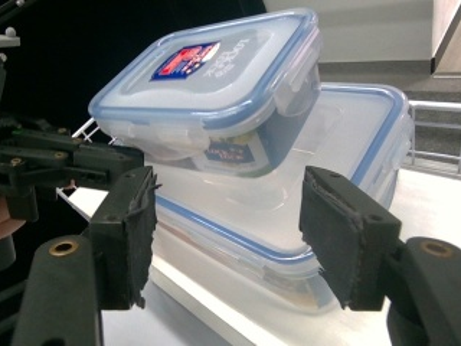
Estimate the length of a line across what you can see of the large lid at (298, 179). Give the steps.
Actual size ≈ 12.6 cm
Endpoints: (191, 232), (407, 127)
Size in pixels = √((407 - 191)² + (232 - 127)²) = 240 px
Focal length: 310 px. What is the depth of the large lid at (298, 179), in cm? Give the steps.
Distance from the camera = focal length × actual size / size in pixels = 310 × 12.6 / 240 = 16.3 cm
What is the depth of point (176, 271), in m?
0.233
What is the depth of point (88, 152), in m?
0.187
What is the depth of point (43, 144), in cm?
19.9
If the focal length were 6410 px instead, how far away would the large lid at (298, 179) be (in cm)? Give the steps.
Distance from the camera = focal length × actual size / size in pixels = 6410 × 12.6 / 240 = 336.5 cm
